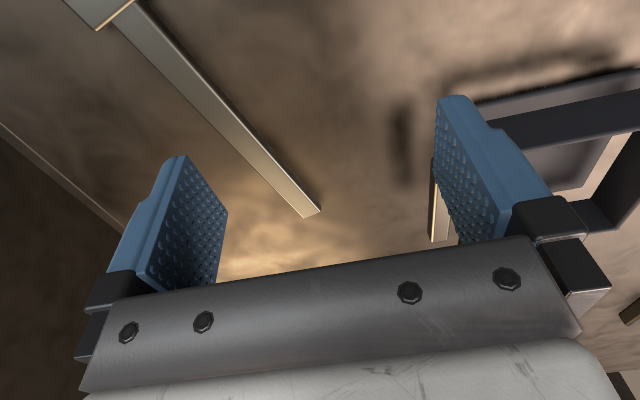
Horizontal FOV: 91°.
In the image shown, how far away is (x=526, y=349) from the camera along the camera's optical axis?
0.166 ft

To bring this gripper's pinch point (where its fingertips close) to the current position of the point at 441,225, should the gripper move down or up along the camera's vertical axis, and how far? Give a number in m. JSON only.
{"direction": "down", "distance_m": 0.036}

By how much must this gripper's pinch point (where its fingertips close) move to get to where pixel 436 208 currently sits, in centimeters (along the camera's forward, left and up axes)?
(11.3, -9.1, -2.1)

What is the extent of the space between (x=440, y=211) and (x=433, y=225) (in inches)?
0.74

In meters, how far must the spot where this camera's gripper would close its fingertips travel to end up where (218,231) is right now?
0.051

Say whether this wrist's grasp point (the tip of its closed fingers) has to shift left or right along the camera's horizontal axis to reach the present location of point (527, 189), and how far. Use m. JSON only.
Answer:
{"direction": "right", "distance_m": 0.052}

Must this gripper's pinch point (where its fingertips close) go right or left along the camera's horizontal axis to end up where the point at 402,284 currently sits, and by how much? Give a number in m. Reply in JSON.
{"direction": "right", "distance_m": 0.018}

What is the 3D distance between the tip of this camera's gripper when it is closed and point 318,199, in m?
0.172

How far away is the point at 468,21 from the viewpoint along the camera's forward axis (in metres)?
0.189

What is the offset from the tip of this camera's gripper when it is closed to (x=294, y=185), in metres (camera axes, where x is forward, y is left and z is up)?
(0.141, 0.021, -0.002)

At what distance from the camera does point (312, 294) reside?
65 mm

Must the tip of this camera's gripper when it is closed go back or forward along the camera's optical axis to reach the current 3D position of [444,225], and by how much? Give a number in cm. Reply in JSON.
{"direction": "forward", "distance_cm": 13.0}

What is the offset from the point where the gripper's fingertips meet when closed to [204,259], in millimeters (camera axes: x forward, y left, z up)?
(-9, 43, -38)

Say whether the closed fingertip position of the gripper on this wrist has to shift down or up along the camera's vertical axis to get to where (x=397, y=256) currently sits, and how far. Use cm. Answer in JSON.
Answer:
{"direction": "down", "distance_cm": 2.7}

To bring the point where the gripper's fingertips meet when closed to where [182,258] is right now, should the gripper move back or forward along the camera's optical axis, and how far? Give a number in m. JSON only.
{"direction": "back", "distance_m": 0.023}

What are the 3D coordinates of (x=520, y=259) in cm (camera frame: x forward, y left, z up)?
(6.0, -3.8, -1.1)

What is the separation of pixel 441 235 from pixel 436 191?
2.36 inches

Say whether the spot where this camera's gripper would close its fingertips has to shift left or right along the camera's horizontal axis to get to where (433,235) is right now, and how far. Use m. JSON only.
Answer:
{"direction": "right", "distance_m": 0.099}

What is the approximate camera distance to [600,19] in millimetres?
192
